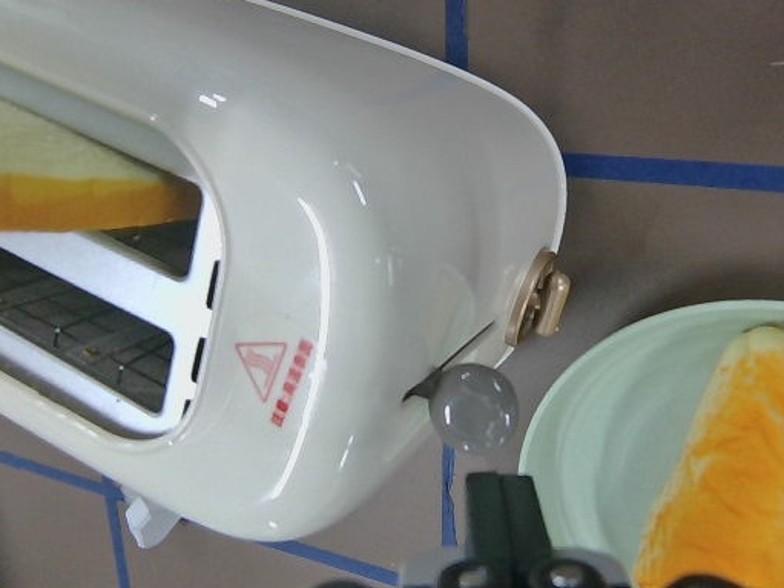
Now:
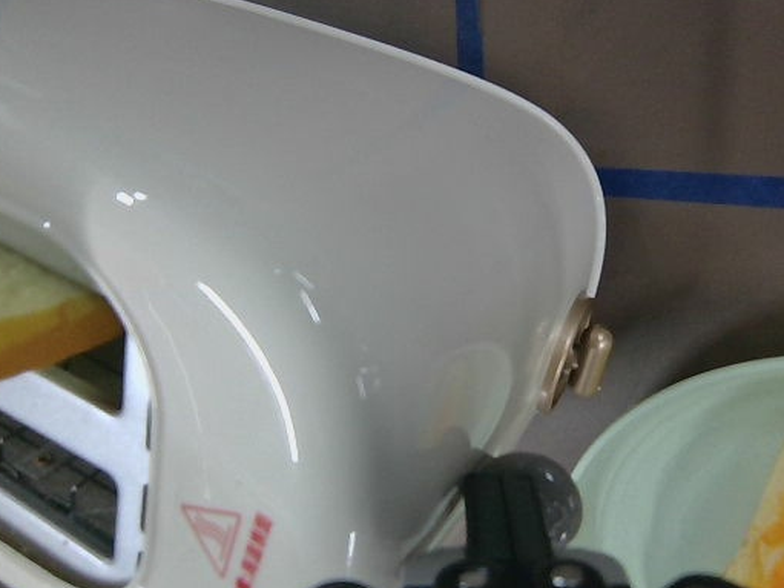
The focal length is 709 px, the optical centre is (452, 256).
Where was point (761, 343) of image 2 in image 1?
[692, 297]
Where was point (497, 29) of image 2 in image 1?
[480, 35]
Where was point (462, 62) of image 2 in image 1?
[450, 60]
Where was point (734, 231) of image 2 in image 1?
[671, 205]
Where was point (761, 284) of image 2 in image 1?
[693, 249]
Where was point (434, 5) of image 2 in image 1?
[427, 13]
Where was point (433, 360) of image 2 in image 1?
[454, 276]
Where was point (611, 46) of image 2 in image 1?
[575, 53]
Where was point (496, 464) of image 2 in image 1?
moved
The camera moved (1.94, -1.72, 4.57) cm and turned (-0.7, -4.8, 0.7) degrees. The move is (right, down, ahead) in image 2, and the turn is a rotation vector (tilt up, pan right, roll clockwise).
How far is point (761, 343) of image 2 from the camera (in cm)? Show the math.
Same point in image 1: (692, 297)
Lens distortion: small
Without the rotation = (692, 297) rotated by (0.7, 4.8, -0.7) degrees = (761, 286)
Parallax in y = 286 − 343 = -57 px
Pixels from centre = 286 − 256 = 30 px
Depth = (focal length × move down − pixels from centre × move ahead) / parallax = (709 × (-1.72) − 30 × 4.57) / (-57) = (-1219.48 − 137.1) / (-57) = -1356.58 / (-57) = 23.8 cm
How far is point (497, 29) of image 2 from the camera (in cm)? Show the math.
Same point in image 1: (480, 35)
Lens distortion: small
Without the rotation = (480, 35) rotated by (0.7, 4.8, -0.7) degrees = (537, 23)
Parallax in x = 537 − 497 = 40 px
Pixels from centre = 537 − 452 = 85 px
Depth = (focal length × move right − pixels from centre × move ahead) / parallax = (709 × 1.94 − 85 × 4.57) / 40 = (1375.46 − 388.45) / 40 = 987.01 / 40 = 24.7 cm
